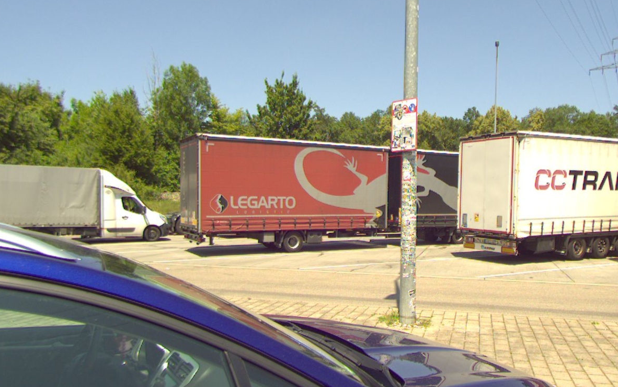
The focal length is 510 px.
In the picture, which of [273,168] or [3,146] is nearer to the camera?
[273,168]

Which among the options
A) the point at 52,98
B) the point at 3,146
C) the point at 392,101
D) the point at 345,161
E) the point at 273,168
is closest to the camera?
the point at 392,101

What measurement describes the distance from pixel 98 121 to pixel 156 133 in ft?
26.0

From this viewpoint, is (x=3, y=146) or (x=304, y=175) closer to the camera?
(x=304, y=175)

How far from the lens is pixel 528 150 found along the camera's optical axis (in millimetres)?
15764

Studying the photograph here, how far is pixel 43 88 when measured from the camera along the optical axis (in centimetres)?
5259

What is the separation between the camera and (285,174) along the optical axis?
19.0m

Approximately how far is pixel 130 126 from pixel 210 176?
78.8 feet

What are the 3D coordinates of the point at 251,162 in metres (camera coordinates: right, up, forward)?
(-2.02, 1.04, 18.42)

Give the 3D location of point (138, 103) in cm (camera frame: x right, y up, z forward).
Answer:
(-1484, 750, 4669)

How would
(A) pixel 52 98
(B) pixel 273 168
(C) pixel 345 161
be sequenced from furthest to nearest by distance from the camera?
1. (A) pixel 52 98
2. (C) pixel 345 161
3. (B) pixel 273 168

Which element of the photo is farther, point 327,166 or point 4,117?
point 4,117

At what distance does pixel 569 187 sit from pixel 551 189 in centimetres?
93

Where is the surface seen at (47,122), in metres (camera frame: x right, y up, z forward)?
(-22.34, 5.77, 46.14)

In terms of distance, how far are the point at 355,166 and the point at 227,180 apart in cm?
524

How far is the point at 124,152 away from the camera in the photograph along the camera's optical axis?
123 feet

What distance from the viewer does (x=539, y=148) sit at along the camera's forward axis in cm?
1596

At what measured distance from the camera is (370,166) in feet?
67.9

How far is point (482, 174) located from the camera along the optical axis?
16529 millimetres

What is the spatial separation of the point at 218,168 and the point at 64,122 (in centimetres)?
3240

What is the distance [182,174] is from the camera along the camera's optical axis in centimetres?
1902

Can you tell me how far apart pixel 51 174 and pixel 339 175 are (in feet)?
39.3

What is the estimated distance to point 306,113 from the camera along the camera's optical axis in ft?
157
